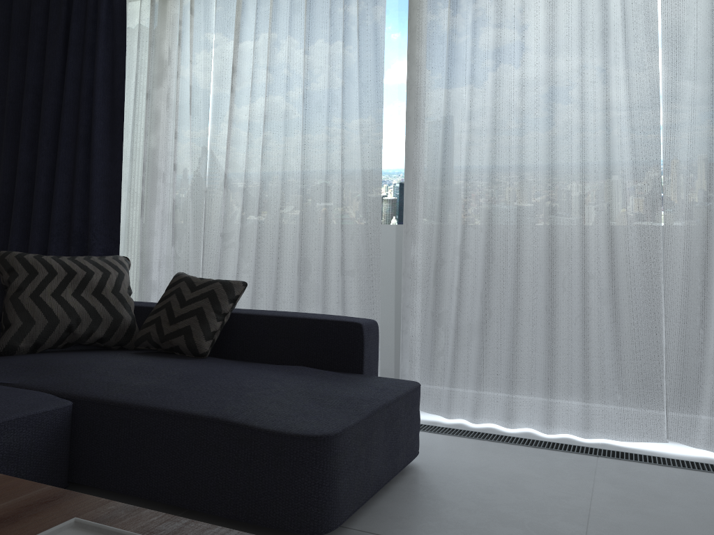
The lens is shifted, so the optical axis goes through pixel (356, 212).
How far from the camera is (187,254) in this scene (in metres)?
3.67

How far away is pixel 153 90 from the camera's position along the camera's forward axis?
3817 millimetres

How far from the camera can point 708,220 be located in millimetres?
2491

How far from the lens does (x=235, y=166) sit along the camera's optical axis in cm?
354

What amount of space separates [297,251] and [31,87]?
89.6 inches

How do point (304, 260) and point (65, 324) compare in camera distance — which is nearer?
point (65, 324)

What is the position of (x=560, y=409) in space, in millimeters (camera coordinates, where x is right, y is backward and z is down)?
(892, -2703, 867)

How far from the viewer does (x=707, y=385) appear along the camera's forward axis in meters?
2.49

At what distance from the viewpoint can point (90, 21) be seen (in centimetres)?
401

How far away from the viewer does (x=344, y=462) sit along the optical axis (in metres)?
1.66

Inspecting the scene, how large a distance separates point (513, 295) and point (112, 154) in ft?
8.52

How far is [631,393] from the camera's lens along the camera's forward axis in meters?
2.59

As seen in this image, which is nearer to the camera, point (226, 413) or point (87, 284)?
point (226, 413)

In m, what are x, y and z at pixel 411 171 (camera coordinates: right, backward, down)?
(0.28, -3.20, -0.22)

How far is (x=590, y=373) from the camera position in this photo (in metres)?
2.66

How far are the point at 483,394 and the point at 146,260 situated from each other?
7.03ft

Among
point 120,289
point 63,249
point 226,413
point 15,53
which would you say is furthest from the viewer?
point 15,53

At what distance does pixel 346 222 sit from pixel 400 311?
541 mm

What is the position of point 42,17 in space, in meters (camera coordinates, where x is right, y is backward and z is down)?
(-2.14, -4.19, -1.33)

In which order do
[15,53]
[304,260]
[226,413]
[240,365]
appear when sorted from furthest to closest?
[15,53], [304,260], [240,365], [226,413]

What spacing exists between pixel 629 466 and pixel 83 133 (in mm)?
3545

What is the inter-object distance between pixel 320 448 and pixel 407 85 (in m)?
2.13

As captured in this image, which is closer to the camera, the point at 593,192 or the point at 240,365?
the point at 240,365
